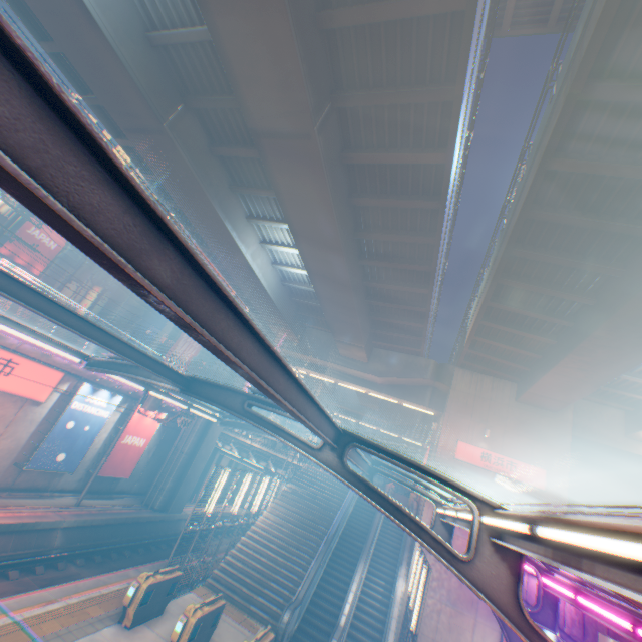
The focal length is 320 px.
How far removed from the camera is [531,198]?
9.46 meters

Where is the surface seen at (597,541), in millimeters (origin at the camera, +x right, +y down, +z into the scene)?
(1740, 1387, 2021)

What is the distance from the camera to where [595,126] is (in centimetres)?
768

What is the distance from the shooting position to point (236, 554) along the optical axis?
1605cm

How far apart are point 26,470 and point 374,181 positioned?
2078 centimetres

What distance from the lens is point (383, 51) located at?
779 centimetres

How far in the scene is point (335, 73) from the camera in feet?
28.3

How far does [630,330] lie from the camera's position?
1052cm

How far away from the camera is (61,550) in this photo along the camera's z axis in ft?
48.8

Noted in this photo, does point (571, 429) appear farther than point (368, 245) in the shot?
Yes

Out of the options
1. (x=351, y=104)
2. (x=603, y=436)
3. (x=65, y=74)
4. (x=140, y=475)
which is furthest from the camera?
(x=140, y=475)

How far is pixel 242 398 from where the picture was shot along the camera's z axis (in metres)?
6.84

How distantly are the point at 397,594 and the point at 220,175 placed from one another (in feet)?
66.4

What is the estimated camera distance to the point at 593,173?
26.9ft

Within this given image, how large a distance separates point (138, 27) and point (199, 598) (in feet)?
65.9

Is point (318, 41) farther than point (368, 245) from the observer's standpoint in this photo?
No

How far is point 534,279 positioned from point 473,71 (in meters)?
7.73

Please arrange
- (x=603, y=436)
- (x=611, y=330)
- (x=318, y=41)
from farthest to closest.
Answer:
1. (x=603, y=436)
2. (x=611, y=330)
3. (x=318, y=41)

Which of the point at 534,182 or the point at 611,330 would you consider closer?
the point at 534,182

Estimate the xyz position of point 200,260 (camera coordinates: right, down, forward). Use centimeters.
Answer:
(-65, -33, 173)

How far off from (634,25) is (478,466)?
18198mm

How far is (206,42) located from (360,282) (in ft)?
34.7

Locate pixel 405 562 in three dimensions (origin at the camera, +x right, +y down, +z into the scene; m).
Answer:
(4.40, 12.53, 16.67)
